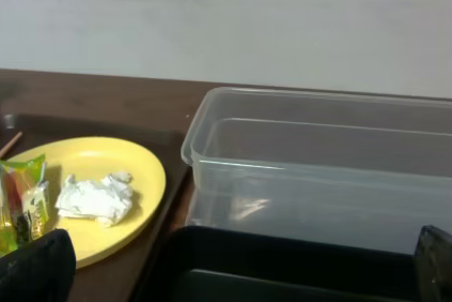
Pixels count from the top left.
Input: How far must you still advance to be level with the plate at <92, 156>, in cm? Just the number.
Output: 28.3
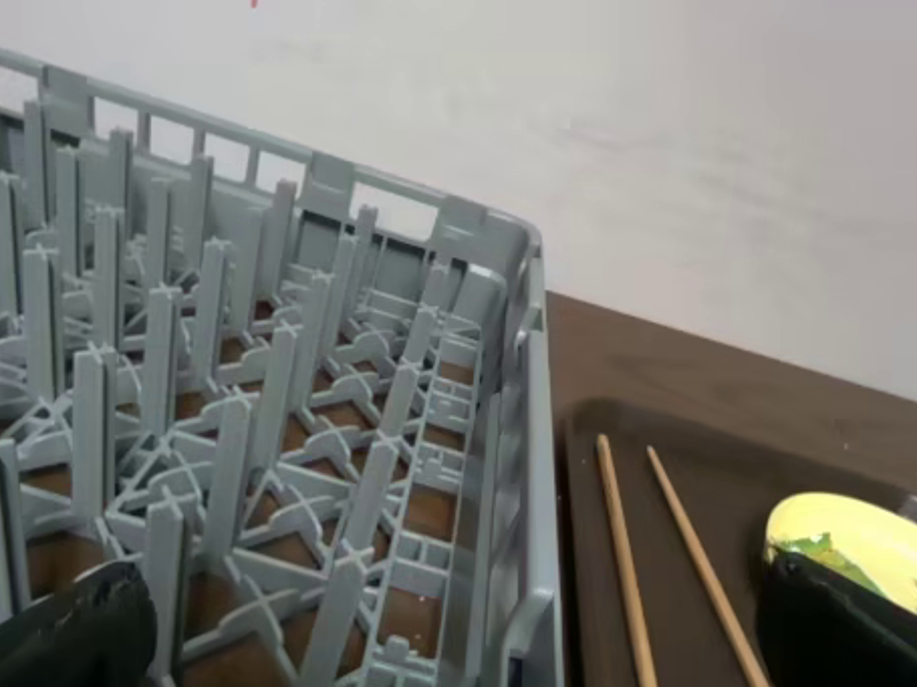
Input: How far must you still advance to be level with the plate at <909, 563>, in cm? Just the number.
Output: 24.1
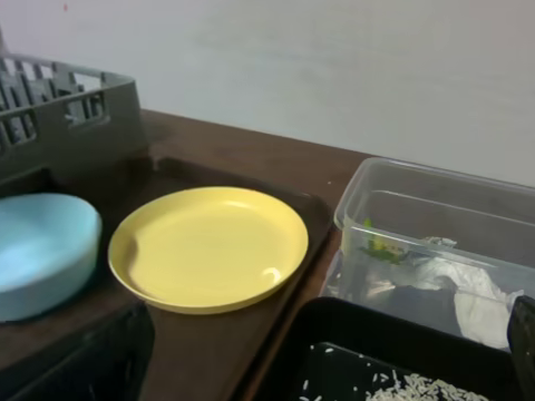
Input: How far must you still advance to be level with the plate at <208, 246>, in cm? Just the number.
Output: 24.1
